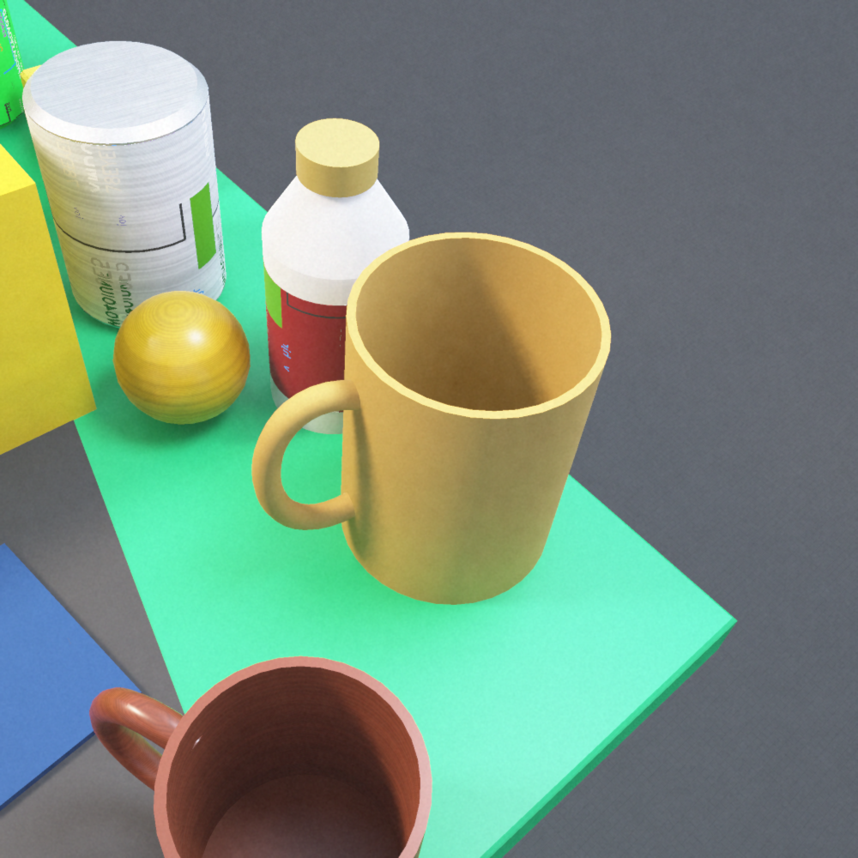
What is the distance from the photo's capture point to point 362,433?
0.327 m

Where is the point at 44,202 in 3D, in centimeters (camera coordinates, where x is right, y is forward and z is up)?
(-20.5, 51.2, 12.1)

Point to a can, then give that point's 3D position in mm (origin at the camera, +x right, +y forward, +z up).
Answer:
(128, 173), at (-121, 386, 103)

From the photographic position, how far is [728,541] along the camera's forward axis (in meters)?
1.264

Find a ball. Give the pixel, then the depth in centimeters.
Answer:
[181,357], 38.3 centimeters

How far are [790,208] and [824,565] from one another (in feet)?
2.565

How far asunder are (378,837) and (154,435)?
196mm

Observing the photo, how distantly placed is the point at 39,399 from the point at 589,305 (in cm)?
23.0

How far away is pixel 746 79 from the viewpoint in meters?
2.038

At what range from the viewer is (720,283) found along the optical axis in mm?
1600

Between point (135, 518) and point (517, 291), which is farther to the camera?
point (135, 518)

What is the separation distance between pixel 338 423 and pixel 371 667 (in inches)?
4.45

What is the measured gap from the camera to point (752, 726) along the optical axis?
1102 millimetres

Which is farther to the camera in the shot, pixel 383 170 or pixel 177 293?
pixel 383 170

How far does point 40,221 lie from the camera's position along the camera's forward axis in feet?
1.130

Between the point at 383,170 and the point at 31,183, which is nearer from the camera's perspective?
the point at 31,183

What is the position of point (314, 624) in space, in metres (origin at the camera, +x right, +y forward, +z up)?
(-0.044, 0.367, -0.075)

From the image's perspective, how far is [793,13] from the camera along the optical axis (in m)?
2.252

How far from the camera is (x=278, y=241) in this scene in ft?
1.186
